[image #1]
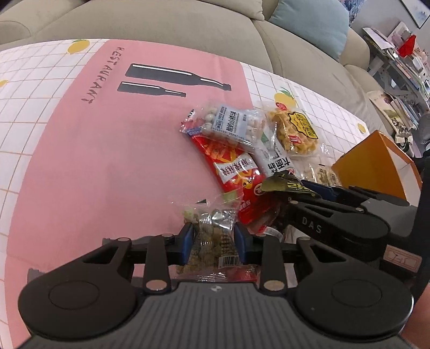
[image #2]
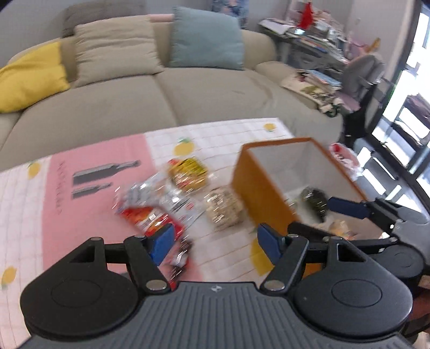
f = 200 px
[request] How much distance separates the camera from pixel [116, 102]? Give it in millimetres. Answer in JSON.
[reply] {"answer_mm": 620}
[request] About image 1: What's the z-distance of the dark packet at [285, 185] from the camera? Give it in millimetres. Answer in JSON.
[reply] {"answer_mm": 176}
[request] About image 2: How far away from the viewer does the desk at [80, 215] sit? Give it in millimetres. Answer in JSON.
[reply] {"answer_mm": 329}
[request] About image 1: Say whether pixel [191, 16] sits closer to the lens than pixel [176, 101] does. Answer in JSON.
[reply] {"answer": false}
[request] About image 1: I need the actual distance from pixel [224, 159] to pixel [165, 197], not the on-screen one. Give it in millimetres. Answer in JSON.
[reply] {"answer_mm": 81}
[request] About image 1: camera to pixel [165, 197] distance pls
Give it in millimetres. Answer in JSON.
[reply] {"answer_mm": 195}
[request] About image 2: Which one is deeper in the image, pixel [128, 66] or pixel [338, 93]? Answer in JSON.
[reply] {"answer": "pixel [338, 93]"}
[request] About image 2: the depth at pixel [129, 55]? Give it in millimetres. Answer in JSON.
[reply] {"answer_mm": 757}
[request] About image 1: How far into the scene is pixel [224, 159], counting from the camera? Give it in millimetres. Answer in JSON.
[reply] {"answer_mm": 230}
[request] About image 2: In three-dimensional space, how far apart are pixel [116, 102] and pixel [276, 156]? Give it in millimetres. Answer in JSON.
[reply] {"answer_mm": 574}
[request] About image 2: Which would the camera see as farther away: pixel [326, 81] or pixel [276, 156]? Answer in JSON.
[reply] {"answer": "pixel [326, 81]"}
